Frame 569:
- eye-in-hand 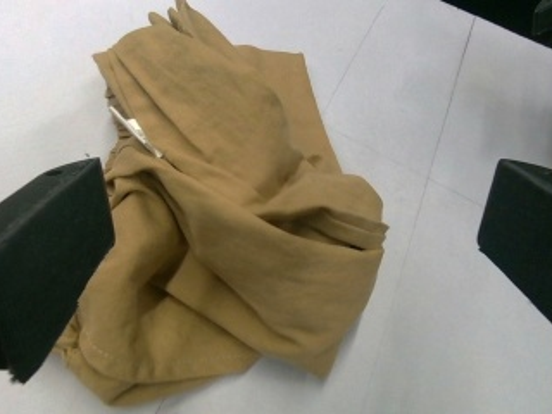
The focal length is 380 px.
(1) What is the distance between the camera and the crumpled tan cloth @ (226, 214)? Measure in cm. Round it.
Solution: Estimated at 15 cm.
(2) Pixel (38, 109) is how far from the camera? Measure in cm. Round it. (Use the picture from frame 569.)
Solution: Looks like 24 cm.
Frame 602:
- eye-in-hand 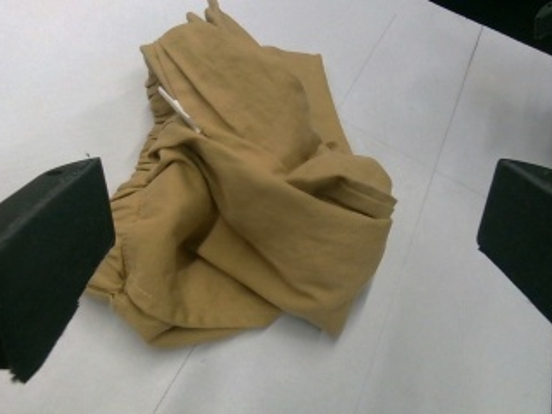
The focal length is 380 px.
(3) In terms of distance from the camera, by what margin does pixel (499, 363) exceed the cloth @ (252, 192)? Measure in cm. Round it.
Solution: Roughly 6 cm.
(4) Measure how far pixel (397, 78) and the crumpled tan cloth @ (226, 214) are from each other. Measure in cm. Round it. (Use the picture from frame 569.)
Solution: Somewhere around 25 cm.
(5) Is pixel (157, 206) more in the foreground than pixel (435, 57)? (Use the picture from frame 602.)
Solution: Yes
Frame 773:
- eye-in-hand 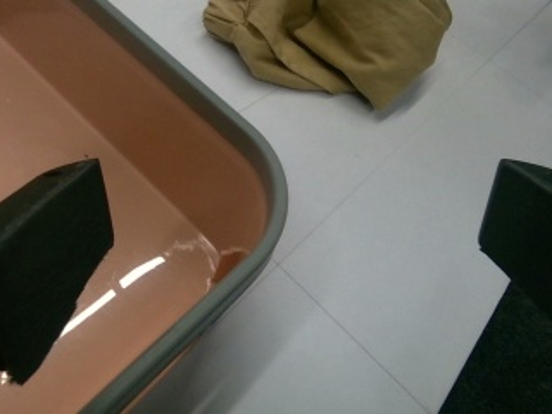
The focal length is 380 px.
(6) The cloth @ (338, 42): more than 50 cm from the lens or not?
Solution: No
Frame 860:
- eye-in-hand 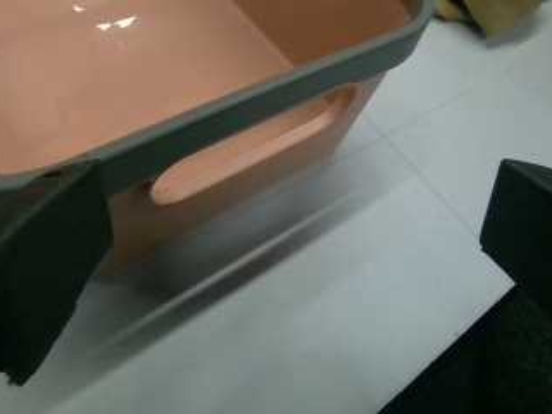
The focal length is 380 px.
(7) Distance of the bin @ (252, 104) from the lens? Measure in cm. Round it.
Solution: 11 cm, roughly.
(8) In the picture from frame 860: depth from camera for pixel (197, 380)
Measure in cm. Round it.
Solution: Its depth is about 15 cm.
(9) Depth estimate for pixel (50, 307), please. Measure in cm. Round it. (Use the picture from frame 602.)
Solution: Roughly 7 cm from the viewpoint.
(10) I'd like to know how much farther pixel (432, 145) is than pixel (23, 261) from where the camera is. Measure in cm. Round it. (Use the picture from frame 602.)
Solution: By about 26 cm.
